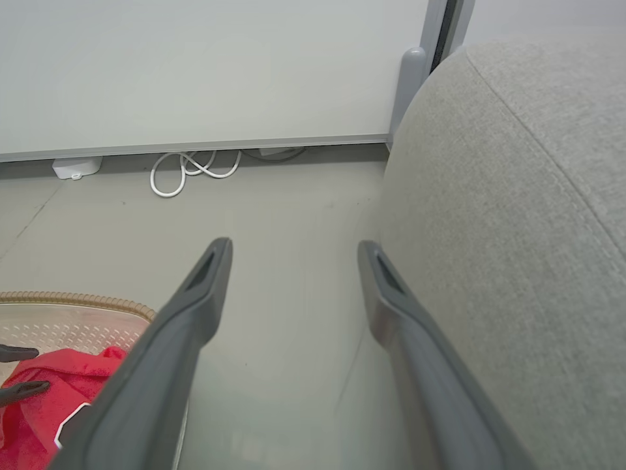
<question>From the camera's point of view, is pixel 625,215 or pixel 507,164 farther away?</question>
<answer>Pixel 507,164</answer>
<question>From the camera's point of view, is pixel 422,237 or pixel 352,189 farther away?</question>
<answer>Pixel 352,189</answer>
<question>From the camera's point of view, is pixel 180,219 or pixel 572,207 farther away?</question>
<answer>Pixel 180,219</answer>
